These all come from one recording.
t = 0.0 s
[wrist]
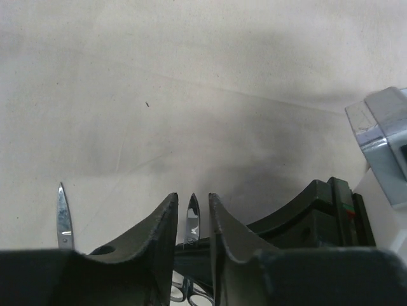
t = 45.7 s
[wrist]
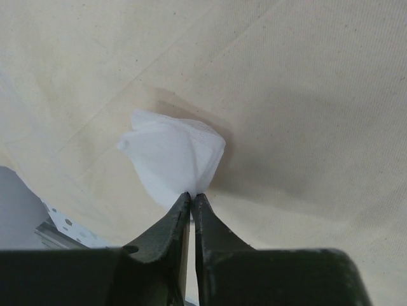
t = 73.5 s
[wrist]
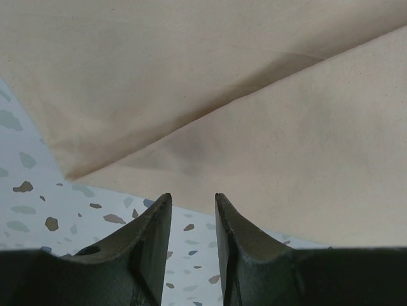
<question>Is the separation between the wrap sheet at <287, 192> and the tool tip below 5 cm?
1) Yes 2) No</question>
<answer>2</answer>
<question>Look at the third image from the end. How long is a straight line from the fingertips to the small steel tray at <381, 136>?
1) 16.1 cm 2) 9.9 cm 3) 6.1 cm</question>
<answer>2</answer>
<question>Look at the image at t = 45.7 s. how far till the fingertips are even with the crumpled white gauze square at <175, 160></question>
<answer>1.0 cm</answer>
